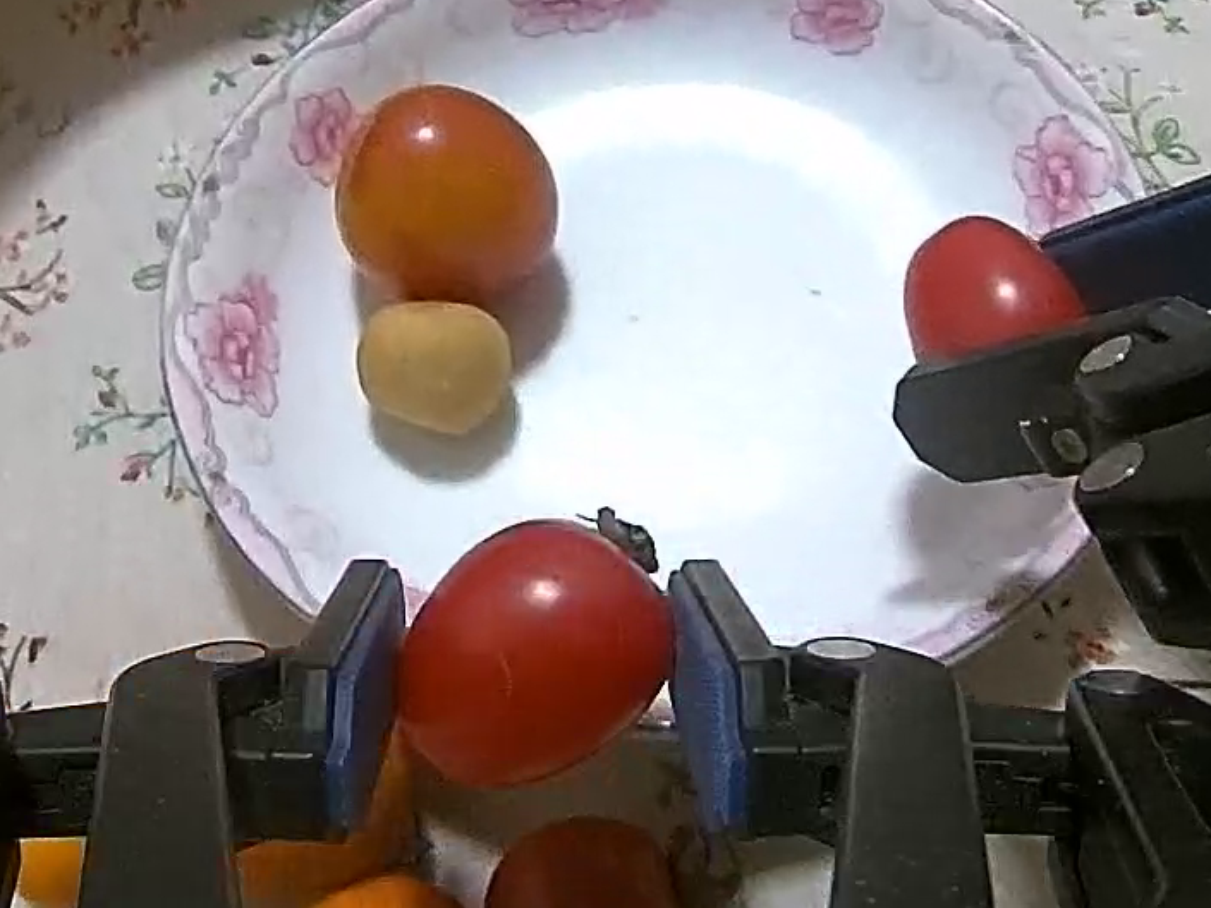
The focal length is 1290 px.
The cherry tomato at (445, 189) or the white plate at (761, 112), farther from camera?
The white plate, by depth.
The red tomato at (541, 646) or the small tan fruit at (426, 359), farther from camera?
The small tan fruit, by depth.
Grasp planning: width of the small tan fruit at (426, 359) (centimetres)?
Maybe 2.7 cm.
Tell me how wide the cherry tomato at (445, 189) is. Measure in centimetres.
Around 4.1 cm across.
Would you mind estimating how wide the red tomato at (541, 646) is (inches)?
About 1.3 in across.
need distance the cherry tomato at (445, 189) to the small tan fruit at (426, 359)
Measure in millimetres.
I'd say 31 mm.
